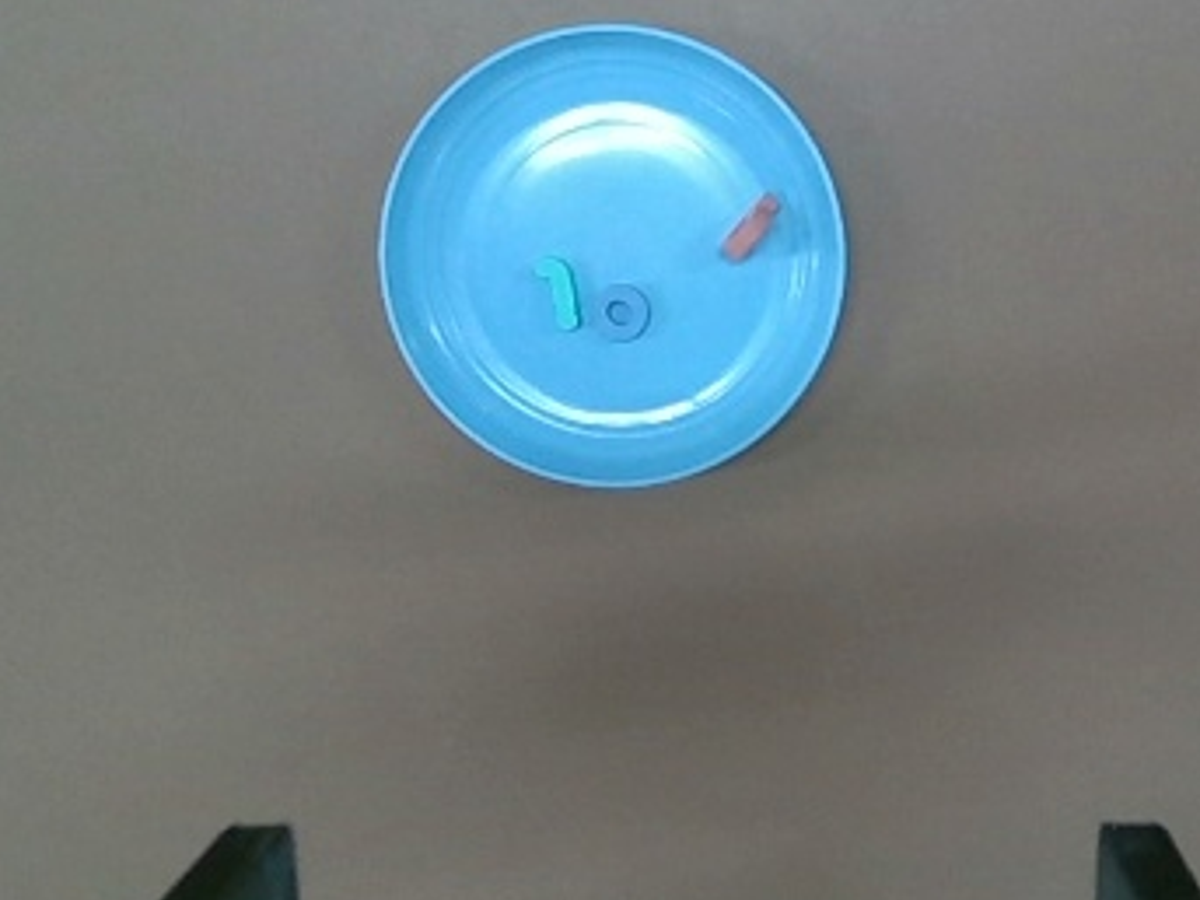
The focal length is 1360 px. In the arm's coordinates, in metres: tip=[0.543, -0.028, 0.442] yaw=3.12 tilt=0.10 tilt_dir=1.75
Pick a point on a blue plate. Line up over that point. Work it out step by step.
Blue plate: pixel (572, 309)
Spot straight below the gripper: (743, 299)
Gap right in the image ≈ -0.075 m
Gap up in the image ≈ -0.003 m
Image right, in the arm's axes = (cos(yaw), sin(yaw)) = (cos(3.12), sin(3.12)) = (-1.000, 0.022)
Image up, in the arm's axes = (-sin(yaw), cos(yaw)) = (-0.022, -1.000)
Move = gap right × image right + gap up × image up = -0.075 × (-1.000, 0.022) + (-0.003) × (-0.022, -1.000) = (0.075, 0.001) m
New position = tip + move = (0.543, -0.028) + (0.075, 0.001) = (0.618, -0.027) m
Distance to move = √(0.075² + 0.001²) = 0.075 m
Lined up before moving (within 0.02 m)? 0.075 ≥ 0.02, so no
